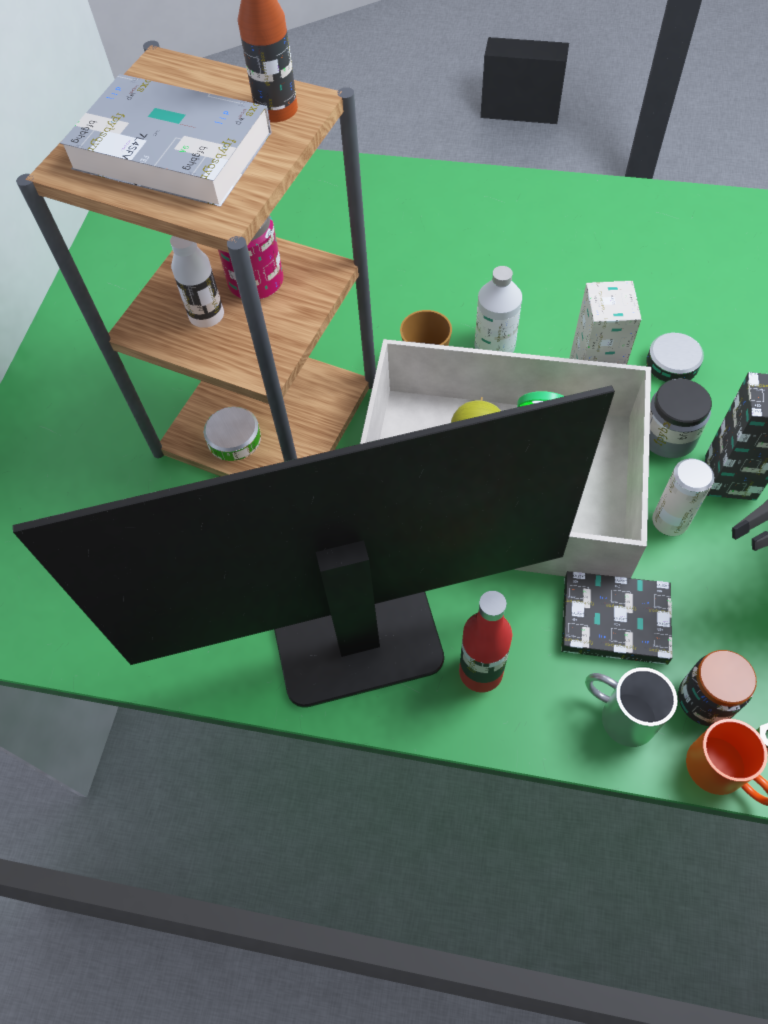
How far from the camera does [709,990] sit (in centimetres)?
177.3

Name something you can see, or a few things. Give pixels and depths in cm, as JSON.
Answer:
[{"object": "mug", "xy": [638, 701], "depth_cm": 112.6}, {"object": "can", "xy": [682, 496], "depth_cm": 115.4}]

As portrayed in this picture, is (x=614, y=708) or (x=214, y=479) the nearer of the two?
(x=214, y=479)

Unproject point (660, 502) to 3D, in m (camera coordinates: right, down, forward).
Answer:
(0.395, -0.014, 1.216)

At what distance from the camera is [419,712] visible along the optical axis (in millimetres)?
1135

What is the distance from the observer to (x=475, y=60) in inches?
133.04

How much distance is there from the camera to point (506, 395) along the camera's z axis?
135.8 centimetres

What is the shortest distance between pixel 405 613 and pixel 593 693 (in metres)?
0.274

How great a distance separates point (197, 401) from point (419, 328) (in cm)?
38.1

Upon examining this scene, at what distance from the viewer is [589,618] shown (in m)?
1.164

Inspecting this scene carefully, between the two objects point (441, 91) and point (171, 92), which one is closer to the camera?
point (171, 92)

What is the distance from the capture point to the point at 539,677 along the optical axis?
115.2cm

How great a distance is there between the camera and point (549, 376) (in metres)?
1.300

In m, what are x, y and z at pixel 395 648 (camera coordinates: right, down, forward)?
(0.016, 0.188, 1.170)

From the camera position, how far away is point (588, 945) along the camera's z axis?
182.4 centimetres

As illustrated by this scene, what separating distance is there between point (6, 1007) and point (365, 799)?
870mm

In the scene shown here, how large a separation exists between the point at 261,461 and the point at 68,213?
670 mm

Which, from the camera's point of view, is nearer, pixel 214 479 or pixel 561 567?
pixel 214 479
